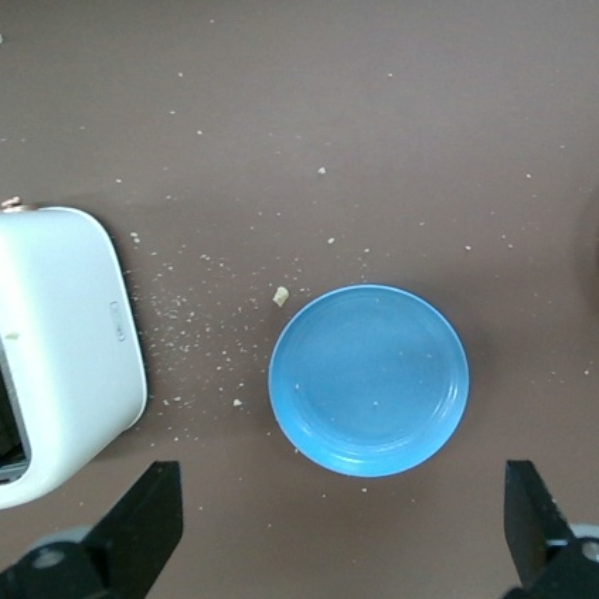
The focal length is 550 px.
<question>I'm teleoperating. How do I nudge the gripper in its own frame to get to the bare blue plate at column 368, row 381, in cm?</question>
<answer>left 0.2; down 9.1; forward 38.9</answer>
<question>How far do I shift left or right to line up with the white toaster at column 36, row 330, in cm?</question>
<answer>left 24.1</answer>
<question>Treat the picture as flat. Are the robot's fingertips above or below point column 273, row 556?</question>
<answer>Above.</answer>
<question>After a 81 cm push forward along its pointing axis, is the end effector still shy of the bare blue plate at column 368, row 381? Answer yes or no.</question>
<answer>No.</answer>
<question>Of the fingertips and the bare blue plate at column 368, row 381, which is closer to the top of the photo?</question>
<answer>The bare blue plate at column 368, row 381.</answer>
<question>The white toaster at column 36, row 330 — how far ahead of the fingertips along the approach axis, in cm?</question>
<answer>23.3</answer>
